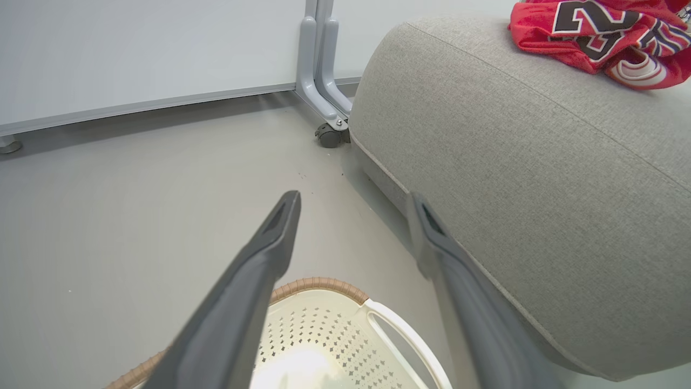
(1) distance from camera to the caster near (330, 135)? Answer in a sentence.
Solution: Seen from the camera, the caster near (330, 135) lies at a depth of 64.6 centimetres.
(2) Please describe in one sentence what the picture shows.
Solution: Two gripper fingers extend over a pale perforated basket, with a grey upholstered piece of furniture bearing a red garment to the right and white panels on wheeled supports in the background.
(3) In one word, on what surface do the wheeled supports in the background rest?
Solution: Floor
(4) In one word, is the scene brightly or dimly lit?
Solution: Brightly
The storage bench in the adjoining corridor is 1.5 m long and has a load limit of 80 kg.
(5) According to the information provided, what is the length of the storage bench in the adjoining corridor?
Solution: The storage bench is 1.5 m long.
